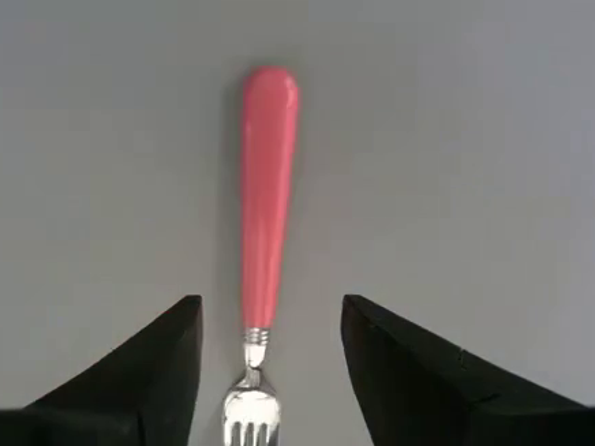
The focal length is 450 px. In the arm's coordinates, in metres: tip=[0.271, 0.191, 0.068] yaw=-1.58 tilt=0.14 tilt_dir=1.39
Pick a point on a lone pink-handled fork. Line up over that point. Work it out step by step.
Lone pink-handled fork: pixel (265, 233)
Spot straight below the gripper: (292, 230)
Gap right in the image ≈ -0.010 m
Gap up in the image ≈ 0.001 m
Image right, in the arm's axes = (cos(yaw), sin(yaw)) = (cos(-1.58), sin(-1.58)) = (-0.009, -1.000)
Image up, in the arm's axes = (-sin(yaw), cos(yaw)) = (1.000, -0.009)
Move = gap right × image right + gap up × image up = -0.010 × (-0.009, -1.000) + 0.001 × (1.000, -0.009) = (0.001, 0.010) m
Goal = tip + move = (0.271, 0.191) + (0.001, 0.010) = (0.272, 0.201) m
Distance to move = √(0.001² + 0.010²) = 0.010 m
Lined up to begin with (within 0.02 m)? 0.010 < 0.02, so yes
